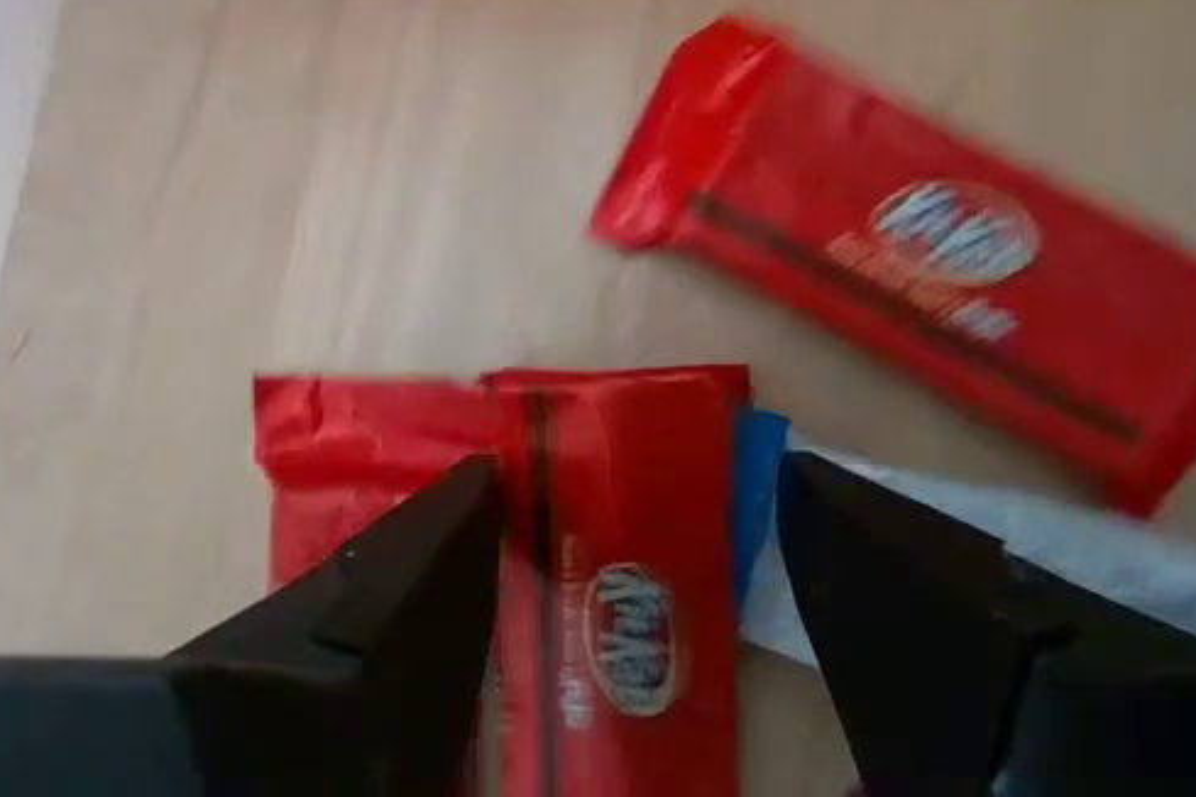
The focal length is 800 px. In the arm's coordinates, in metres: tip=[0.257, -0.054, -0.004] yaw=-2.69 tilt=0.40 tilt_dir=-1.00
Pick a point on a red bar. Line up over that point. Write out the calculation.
Red bar: at (607, 578)
Going straight down, the gripper lands at: (637, 502)
Error right in the picture ~ -0.004 m
Error up in the picture ~ -0.009 m
Picture right, in the arm's axes = (cos(yaw), sin(yaw)) = (cos(-2.69), sin(-2.69)) = (-0.900, -0.436)
Picture up, in the arm's axes = (-sin(yaw), cos(yaw)) = (0.436, -0.900)
Move = error right * picture right + error up * picture up = -0.004 * (-0.900, -0.436) + (-0.009) * (0.436, -0.900) = (0.000, 0.010) m
New position = tip + move = (0.257, -0.054) + (0.000, 0.010) = (0.257, -0.044) m
Length of the move = sqrt(0.000**2 + 0.010**2) = 0.010 m
Lined up before moving (within 0.02 m)? 0.010 < 0.02, so yes
